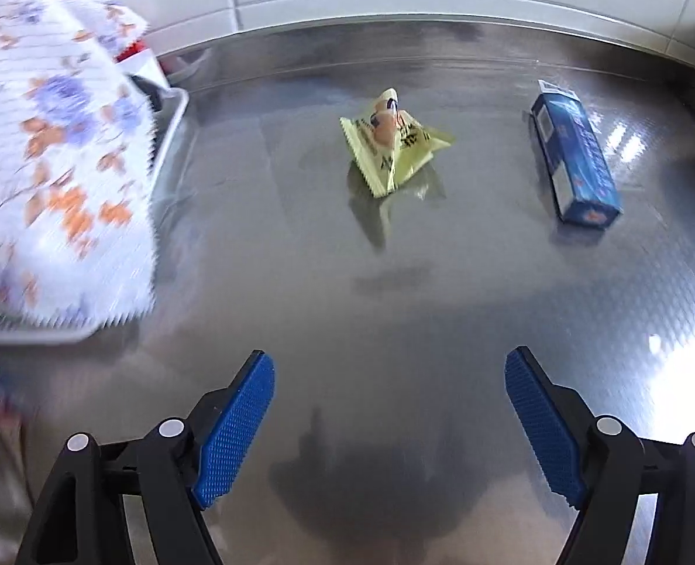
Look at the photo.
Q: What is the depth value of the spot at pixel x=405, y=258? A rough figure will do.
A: Approximately 206 millimeters.
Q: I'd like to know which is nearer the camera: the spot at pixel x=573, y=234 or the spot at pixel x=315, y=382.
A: The spot at pixel x=315, y=382.
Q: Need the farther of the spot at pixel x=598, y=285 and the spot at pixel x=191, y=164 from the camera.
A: The spot at pixel x=191, y=164.
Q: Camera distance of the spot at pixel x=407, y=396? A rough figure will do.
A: Approximately 168 millimeters.
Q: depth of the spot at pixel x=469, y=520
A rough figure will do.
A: Approximately 134 millimeters.
